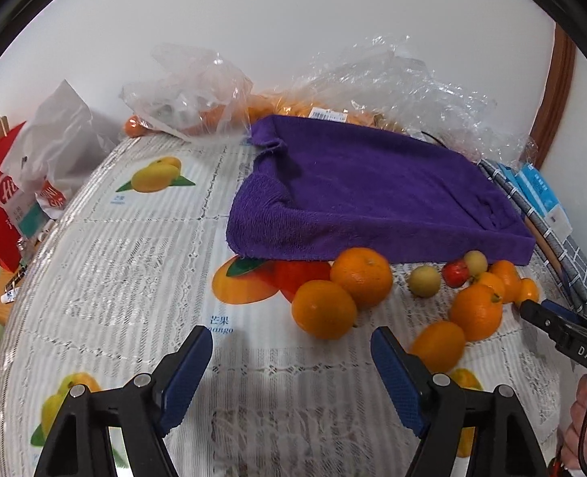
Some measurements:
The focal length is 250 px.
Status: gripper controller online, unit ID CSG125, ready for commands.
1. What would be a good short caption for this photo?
Small fruits are scattered on a fruit-print tablecloth beside an empty purple tray.
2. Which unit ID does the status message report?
The unit ID is CSG125.
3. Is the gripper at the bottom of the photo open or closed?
The gripper is open.
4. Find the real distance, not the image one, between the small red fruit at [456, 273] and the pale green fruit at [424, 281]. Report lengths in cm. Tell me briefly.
~4.0 centimeters
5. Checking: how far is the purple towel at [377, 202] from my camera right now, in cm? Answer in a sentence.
I'd estimate 23.5 centimeters.
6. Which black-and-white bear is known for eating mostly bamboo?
The giant panda
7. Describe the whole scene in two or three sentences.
A purple, fabric-covered tray sits on a shiny tablecloth printed with fruit. Several orange fruits and a few smaller green and red ones lie in front of it and to its right, with clear plastic bags behind. Black gripper fingers reach in from the bottom of the view.
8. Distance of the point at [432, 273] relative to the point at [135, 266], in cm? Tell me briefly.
21.5 centimeters or so.
